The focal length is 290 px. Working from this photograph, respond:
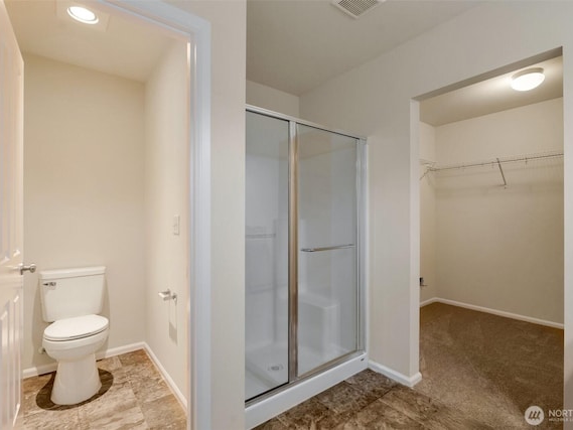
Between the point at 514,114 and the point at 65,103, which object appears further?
the point at 514,114

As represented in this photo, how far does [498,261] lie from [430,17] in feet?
10.4

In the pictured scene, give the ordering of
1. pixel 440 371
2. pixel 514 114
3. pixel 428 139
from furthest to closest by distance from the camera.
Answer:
pixel 428 139 → pixel 514 114 → pixel 440 371

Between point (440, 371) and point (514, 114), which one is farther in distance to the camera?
point (514, 114)

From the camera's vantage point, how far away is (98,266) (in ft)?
8.58

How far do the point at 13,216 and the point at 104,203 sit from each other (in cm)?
118

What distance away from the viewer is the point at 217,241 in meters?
1.48

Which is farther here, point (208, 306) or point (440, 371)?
point (440, 371)

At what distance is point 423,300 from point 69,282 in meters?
4.18

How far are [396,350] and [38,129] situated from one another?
333 cm

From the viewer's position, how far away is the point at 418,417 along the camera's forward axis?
181 cm

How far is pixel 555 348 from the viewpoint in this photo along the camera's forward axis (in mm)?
2704

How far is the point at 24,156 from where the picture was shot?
2.34m

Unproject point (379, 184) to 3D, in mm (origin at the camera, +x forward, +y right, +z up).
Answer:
(2398, 768, 251)

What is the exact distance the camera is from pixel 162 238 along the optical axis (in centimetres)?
235

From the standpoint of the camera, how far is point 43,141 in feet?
7.92

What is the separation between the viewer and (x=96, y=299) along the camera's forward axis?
8.15 feet

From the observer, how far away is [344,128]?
273 cm

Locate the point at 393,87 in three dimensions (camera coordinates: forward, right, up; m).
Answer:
(2.30, 0.85, 1.02)

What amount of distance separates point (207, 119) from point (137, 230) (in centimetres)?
182

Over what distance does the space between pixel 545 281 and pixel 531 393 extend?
192 centimetres

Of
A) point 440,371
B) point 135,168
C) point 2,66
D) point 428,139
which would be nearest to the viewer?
point 2,66

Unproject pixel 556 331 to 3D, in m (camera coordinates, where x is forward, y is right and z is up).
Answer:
(3.12, 2.96, -1.28)
